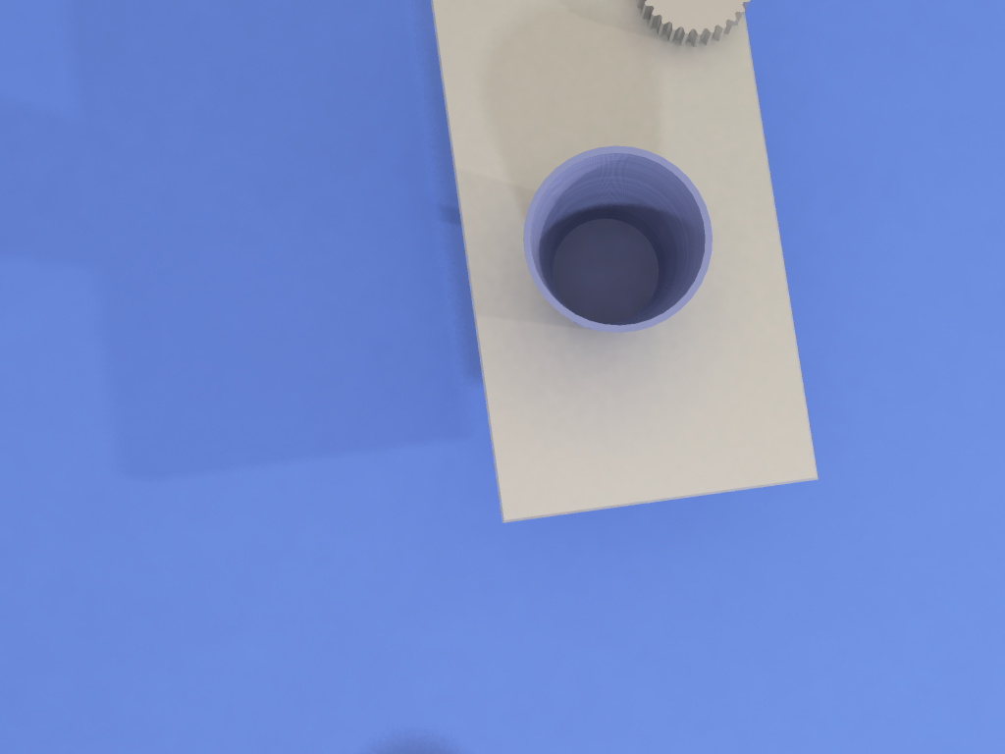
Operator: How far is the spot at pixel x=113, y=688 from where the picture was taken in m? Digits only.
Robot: 0.846
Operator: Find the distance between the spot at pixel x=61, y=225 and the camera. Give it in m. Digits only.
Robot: 0.871
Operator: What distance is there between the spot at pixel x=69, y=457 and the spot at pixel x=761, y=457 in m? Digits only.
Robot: 0.347
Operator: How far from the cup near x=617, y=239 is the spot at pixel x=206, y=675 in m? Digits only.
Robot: 0.299
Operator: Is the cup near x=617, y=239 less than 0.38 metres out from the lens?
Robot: No.
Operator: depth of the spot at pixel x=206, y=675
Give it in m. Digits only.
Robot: 0.847
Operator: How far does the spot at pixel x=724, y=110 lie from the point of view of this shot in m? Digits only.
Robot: 0.788
